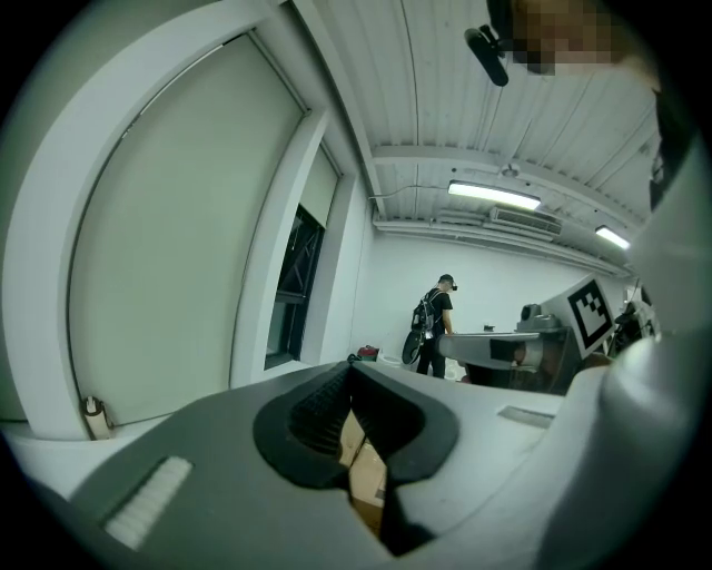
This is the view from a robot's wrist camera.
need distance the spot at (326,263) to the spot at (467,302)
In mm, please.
It comes to 2488 mm.
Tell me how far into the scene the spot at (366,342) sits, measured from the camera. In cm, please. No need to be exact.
The camera is 285 cm from the spot at (366,342).
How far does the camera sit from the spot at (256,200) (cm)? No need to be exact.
Somewhere near 85 cm.
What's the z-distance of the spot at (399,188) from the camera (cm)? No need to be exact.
Roughly 222 cm.
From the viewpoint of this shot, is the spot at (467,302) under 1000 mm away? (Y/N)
N
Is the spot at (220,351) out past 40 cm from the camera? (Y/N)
Y
